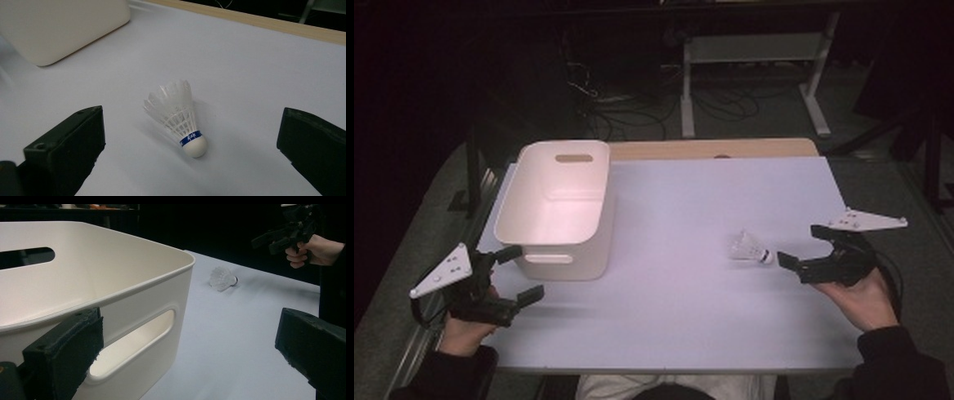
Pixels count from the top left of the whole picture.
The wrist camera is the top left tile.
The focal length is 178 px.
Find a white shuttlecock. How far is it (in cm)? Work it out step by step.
Location: (177, 113)
Edges: (164, 86), (183, 150)
Apparent size = √((183 - 164)² + (150 - 86)²) = 67 px
True size ≈ 7.1 cm
Depth = focal length × true size / apparent size = 178 × 7.1 / 67 = 18.9 cm
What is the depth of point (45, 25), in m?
0.301
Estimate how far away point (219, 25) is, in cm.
37.8
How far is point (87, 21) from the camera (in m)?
0.349
